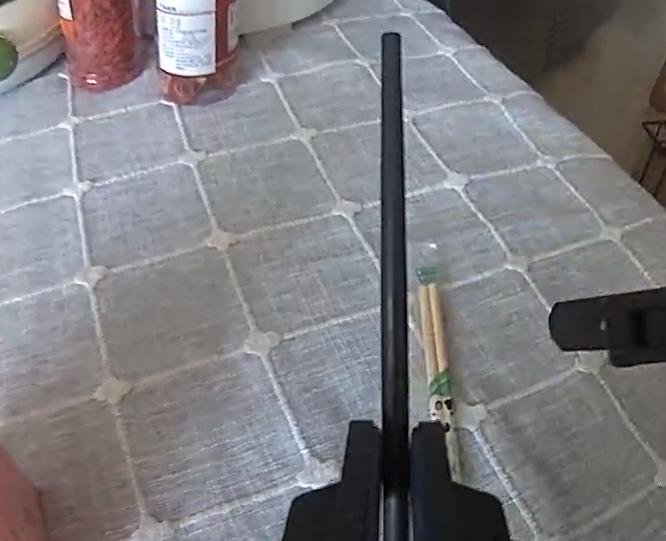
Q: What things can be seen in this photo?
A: A table with a checked cloth, a packet of wooden chopsticks, two containers with red contents, part of a pale bowl, and black gripper parts holding a dark rod.
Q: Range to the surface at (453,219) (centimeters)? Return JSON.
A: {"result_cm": 34.2}
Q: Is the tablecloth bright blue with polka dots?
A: No, the tablecloth is grey with a grid of pale lines.
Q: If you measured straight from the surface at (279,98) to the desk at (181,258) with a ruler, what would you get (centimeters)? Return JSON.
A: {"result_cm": 15.1}
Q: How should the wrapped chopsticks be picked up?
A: Grip gently around the middle.
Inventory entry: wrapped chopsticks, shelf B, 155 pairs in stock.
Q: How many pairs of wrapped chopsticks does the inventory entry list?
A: The entry lists 155 pairs in stock.
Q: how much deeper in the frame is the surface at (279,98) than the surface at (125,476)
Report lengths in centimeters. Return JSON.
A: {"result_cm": 17.3}
